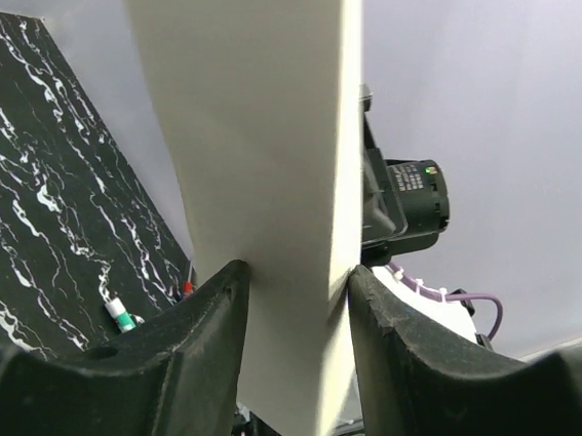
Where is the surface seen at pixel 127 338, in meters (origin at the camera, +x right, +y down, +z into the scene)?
(-0.031, 0.023, 0.085)

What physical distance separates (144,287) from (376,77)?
519 millimetres

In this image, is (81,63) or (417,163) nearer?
(417,163)

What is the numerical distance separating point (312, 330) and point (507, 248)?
0.78 m

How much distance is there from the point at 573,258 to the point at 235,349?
2.867ft

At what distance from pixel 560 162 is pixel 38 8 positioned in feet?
3.04

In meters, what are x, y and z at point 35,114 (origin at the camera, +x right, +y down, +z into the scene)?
(-0.379, -0.154, 0.664)

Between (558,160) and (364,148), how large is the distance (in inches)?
25.73

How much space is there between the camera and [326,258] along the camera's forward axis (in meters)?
0.13

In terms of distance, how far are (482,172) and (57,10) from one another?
0.81 m

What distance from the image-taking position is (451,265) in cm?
84.3

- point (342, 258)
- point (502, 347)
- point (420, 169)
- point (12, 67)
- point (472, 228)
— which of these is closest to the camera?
point (342, 258)

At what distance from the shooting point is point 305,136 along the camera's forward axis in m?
0.11

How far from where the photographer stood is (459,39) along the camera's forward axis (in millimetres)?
705

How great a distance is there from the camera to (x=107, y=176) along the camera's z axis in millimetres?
758

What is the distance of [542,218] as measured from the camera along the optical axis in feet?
2.58

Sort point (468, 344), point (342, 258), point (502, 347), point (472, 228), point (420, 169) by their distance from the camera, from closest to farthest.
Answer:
1. point (468, 344)
2. point (342, 258)
3. point (420, 169)
4. point (472, 228)
5. point (502, 347)

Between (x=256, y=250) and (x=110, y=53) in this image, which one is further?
(x=110, y=53)

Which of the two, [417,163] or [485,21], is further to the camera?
[485,21]

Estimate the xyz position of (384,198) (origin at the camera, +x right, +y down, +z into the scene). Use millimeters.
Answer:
(50, -10, 233)

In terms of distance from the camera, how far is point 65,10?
80.0cm

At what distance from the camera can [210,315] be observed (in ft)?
0.32

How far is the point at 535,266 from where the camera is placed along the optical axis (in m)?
0.82
